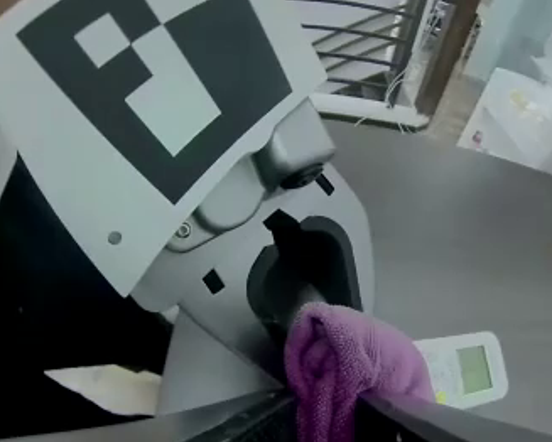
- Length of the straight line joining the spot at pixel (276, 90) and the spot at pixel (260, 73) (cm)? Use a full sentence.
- Measured in 3D, the distance from the spot at pixel (276, 90) to the spot at pixel (260, 73) is 0.8 cm.
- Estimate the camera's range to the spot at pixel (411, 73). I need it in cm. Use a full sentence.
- The spot at pixel (411, 73) lies at roughly 173.0 cm from the camera.
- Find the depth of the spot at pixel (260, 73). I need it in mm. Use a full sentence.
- The estimated depth of the spot at pixel (260, 73) from the camera is 85 mm.
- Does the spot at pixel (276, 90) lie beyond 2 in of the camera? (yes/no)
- Yes
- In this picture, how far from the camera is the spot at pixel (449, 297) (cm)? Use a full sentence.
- The spot at pixel (449, 297) lies at roughly 17.1 cm from the camera.
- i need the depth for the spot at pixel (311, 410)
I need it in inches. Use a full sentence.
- Seen from the camera, the spot at pixel (311, 410) lies at a depth of 2.7 in.
